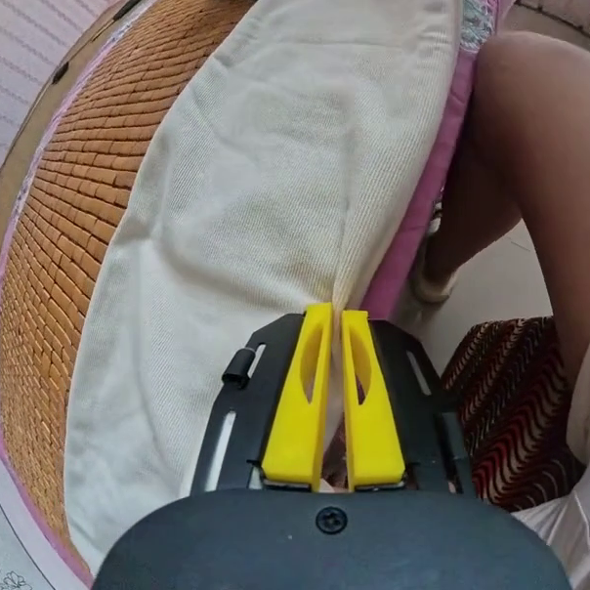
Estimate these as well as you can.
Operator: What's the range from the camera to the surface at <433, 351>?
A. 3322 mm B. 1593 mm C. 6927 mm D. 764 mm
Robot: D
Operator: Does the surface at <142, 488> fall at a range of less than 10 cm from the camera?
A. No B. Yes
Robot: A
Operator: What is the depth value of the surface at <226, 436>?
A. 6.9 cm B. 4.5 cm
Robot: A
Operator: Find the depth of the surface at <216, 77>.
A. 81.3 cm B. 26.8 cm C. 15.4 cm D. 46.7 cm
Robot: B
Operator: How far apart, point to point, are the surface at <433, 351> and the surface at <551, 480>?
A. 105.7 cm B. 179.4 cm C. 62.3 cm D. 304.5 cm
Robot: C
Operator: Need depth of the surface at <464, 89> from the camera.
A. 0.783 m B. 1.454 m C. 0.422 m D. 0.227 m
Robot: D
